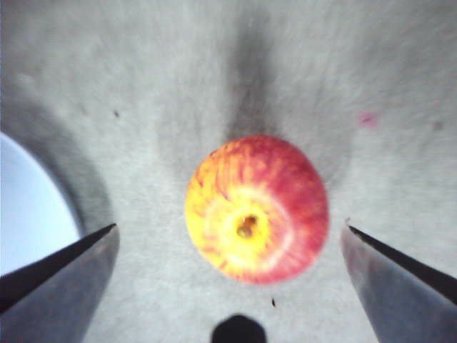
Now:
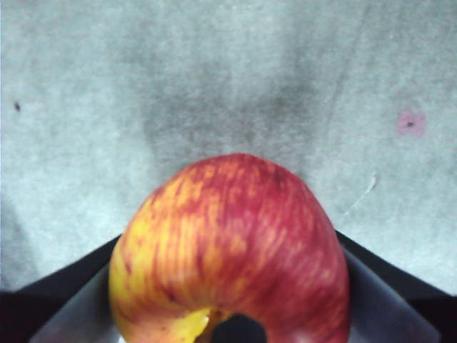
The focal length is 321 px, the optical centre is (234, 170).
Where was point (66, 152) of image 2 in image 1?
[144, 143]
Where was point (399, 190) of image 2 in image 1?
[364, 165]
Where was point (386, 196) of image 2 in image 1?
[355, 170]
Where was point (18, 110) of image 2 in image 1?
[117, 116]
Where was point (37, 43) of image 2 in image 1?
[133, 74]
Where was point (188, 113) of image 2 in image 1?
[222, 115]
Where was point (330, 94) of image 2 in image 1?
[313, 102]
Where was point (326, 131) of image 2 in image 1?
[312, 126]
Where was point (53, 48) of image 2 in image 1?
[143, 78]
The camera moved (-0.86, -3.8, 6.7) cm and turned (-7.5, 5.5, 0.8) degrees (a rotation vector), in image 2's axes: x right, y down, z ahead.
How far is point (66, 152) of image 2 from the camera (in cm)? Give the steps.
Match in image 1: (144, 143)
Lens distortion: small
With the camera's turn undone = (144, 143) rotated by (7.5, -5.5, -0.8) degrees = (107, 100)
Parallax in y = 100 - 152 = -52 px
Pixels from centre = 100 - 170 = -70 px
Depth = (focal length * move down - pixels from centre * move ahead) / parallax = (321 * (-3.8) - (-70) * 6.7) / (-52) = (-1219.8 - (-469)) / (-52) = -750.8 / (-52) = 14.4 cm
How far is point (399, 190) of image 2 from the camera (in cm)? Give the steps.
Match in image 1: (364, 165)
Lens distortion: small
With the camera's turn undone = (364, 165) rotated by (7.5, -5.5, -0.8) degrees = (330, 122)
Parallax in x = 330 - 399 = -69 px
Pixels from centre = 330 - 234 = 96 px
Depth = (focal length * move right - pixels from centre * move ahead) / parallax = (321 * (-0.86) - 96 * 6.7) / (-69) = (-276.06 - 643.2) / (-69) = -919.26 / (-69) = 13.3 cm
